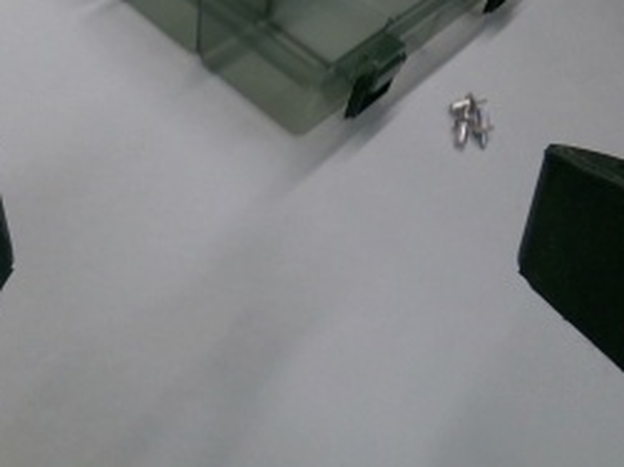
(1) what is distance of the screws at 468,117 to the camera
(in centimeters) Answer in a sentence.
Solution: The depth of the screws at 468,117 is 25.6 cm.
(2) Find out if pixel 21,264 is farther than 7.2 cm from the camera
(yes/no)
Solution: Yes.
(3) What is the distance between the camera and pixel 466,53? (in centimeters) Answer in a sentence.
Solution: The z-distance from the camera to pixel 466,53 is 28.5 cm.
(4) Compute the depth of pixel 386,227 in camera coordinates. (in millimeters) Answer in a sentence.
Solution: Relative to the camera, pixel 386,227 sits at a depth of 219 mm.
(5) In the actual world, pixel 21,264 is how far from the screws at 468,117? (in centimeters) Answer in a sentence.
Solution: The straight-line distance between pixel 21,264 and the screws at 468,117 is 19.9 cm.
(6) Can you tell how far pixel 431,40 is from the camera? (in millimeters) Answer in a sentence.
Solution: Looking through the camera, pixel 431,40 is about 284 mm away.
